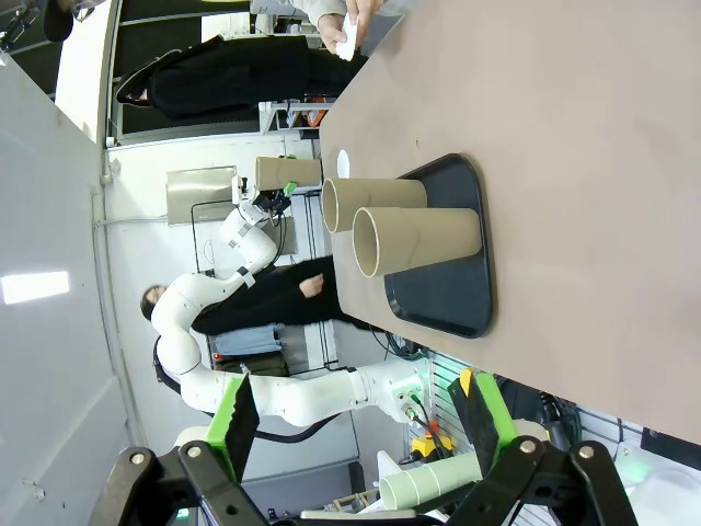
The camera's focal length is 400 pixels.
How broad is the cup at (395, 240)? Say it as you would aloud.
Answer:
Seventy-one millimetres
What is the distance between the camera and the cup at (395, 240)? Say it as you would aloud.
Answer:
Four hundred fifty-one millimetres
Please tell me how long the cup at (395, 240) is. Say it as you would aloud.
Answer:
One hundred seventy millimetres
